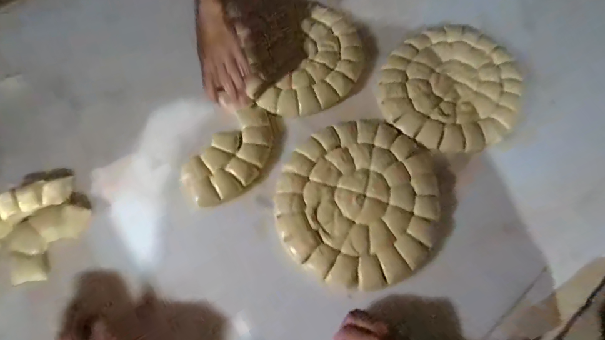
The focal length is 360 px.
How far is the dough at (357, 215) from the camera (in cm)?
59.0
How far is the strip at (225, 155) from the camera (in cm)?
62.5
